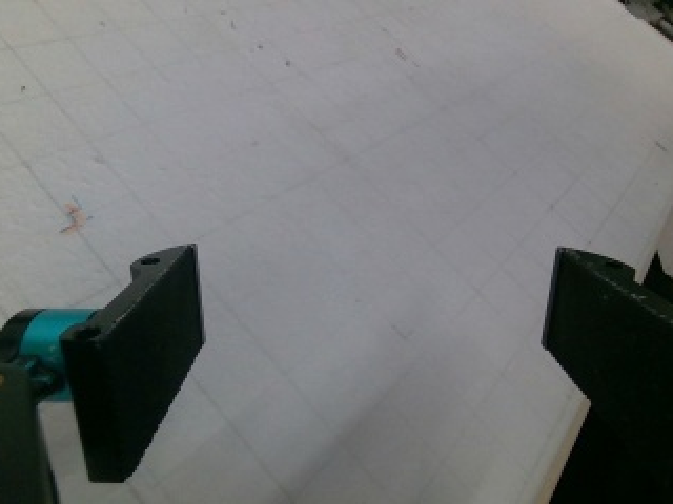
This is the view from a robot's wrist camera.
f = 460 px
Q1. What margin of depth does the surface at column 562, row 114 have over the surface at column 398, row 175, in centimeters?
A1. I'd say 9.1 centimetres.

Q2. What margin of depth does the surface at column 528, row 133 have over the surface at column 80, row 358, in centimeters?
A2. I'd say 19.1 centimetres.

Q3. What margin of depth does the surface at column 661, row 169 have over the surface at column 13, row 93, in centimeters?
A3. I'd say 15.2 centimetres.

Q4. camera to the surface at column 364, row 307 distance pls
I need it in centimeters.
A4. Roughly 14.7 centimetres.

Q5. Give me the direct distance from the surface at column 364, row 307 to the surface at column 528, row 133. I need it in centimeters.
A5. Just about 16.5 centimetres.

